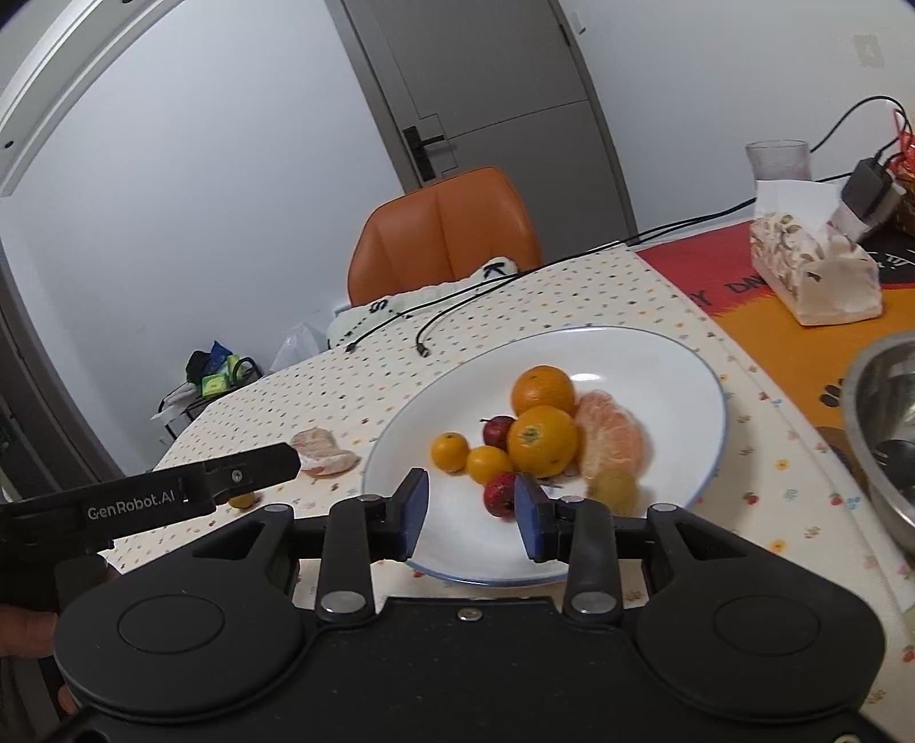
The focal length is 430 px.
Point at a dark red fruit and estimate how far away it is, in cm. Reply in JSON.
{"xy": [500, 488], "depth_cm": 21.3}
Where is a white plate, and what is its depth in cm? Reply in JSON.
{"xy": [652, 375], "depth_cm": 24.6}
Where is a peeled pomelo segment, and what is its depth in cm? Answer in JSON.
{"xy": [611, 437], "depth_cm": 21.6}
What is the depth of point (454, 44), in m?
1.313
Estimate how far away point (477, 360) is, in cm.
31.7
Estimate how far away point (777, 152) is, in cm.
30.2
